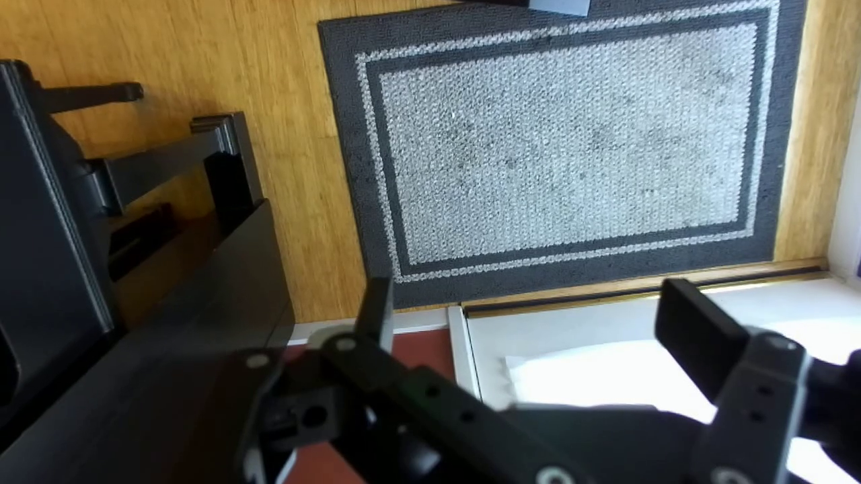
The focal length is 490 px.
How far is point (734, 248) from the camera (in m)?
1.499
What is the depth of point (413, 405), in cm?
8.9
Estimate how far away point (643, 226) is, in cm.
144.7
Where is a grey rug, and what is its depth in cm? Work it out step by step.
Position in the image: (572, 148)
Edge pixels: (345, 167), (790, 114)
Span in pixels = sqrt((790 - 345)**2 + (167 - 114)**2) = 448 px
True span ~ 121.6 cm
Depth = focal length * true span / span in pixels = 490 * 121.6 / 448 = 133.0 cm
